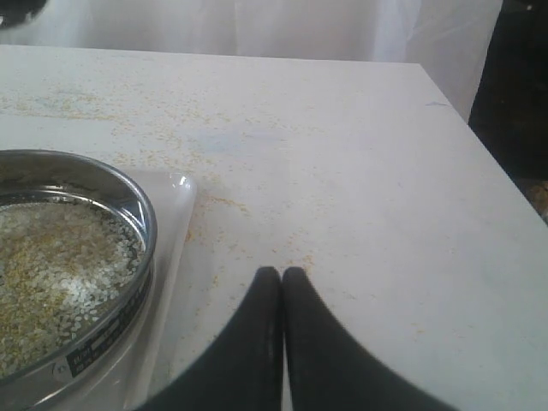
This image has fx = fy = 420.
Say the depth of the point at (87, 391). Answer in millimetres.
About 243 millimeters

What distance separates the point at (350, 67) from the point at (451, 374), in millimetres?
About 512 millimeters

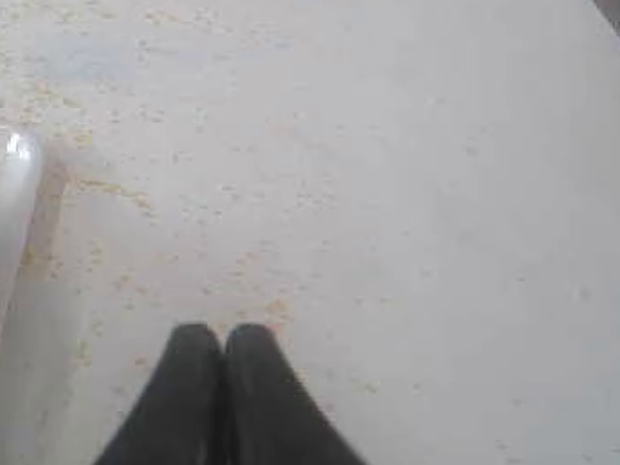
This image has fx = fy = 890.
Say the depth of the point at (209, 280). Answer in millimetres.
About 350 millimeters

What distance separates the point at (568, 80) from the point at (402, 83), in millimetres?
About 91 millimeters

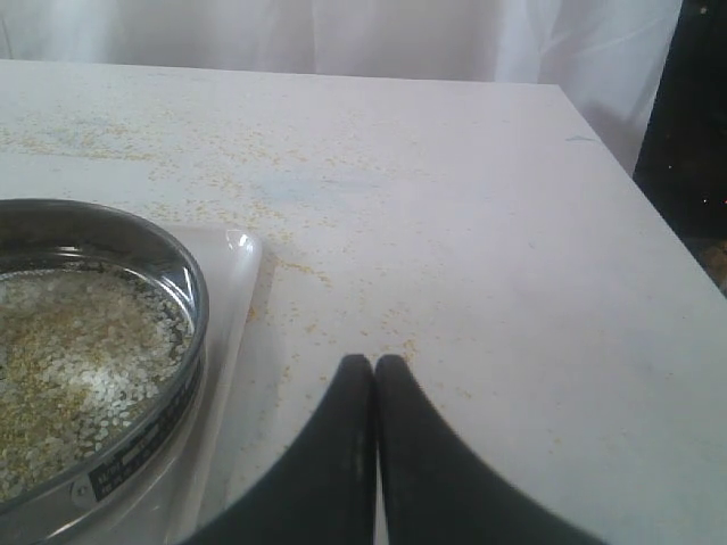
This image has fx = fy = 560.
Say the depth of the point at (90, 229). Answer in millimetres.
About 351 millimeters

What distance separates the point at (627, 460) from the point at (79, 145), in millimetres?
About 506 millimeters

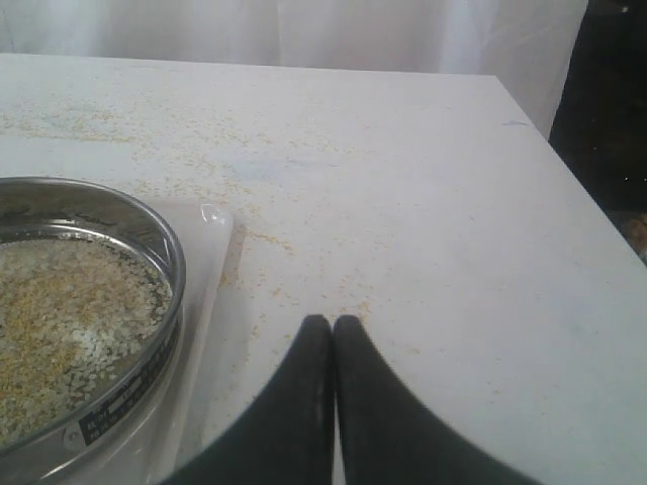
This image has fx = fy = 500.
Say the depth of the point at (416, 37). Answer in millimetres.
About 715 millimeters

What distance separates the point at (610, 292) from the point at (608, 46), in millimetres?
About 2582 millimeters

